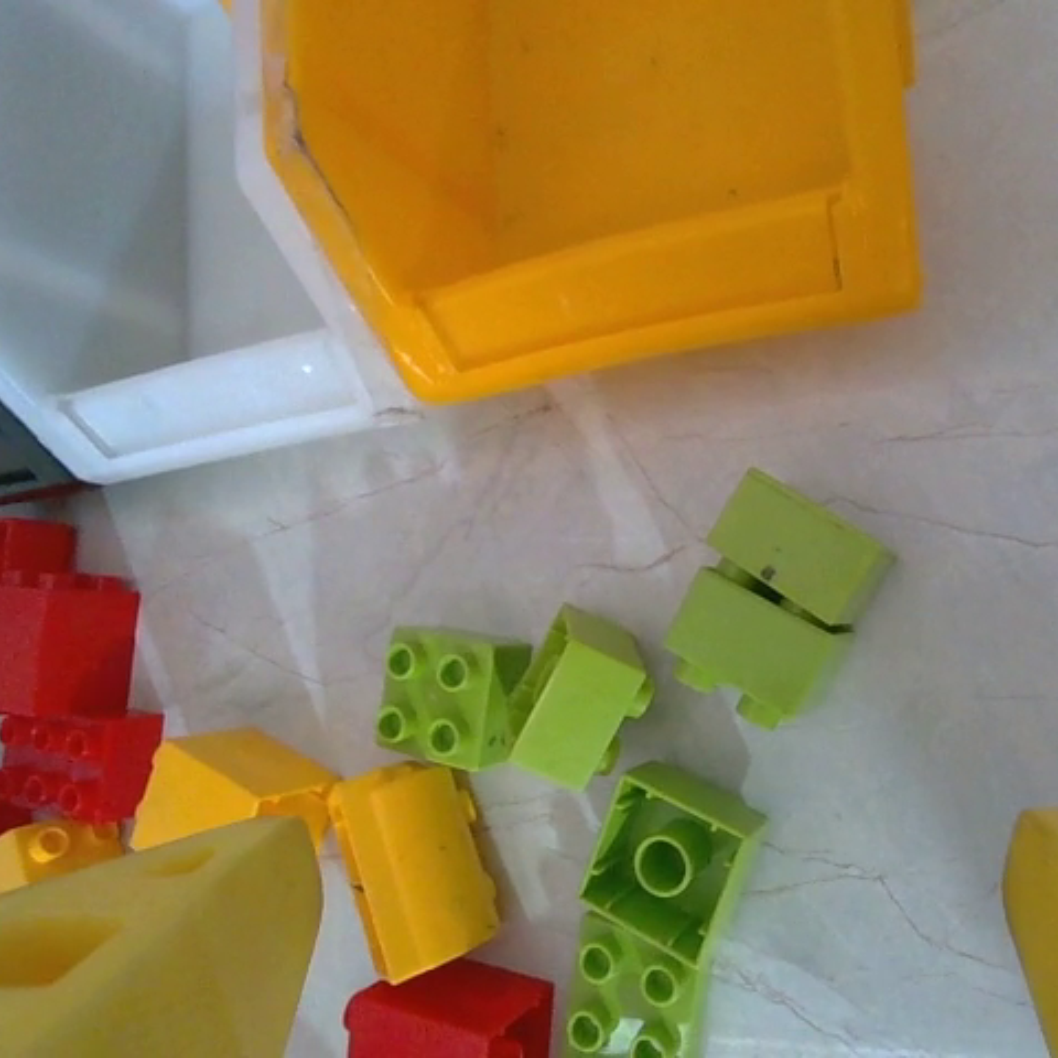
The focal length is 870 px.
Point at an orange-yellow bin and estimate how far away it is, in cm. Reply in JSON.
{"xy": [549, 188], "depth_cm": 23.6}
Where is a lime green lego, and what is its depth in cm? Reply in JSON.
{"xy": [589, 682], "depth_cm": 18.9}
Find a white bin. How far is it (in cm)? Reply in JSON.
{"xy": [128, 307], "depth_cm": 26.7}
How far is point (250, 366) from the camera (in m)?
0.22
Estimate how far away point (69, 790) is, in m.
0.26
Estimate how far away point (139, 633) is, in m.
0.29
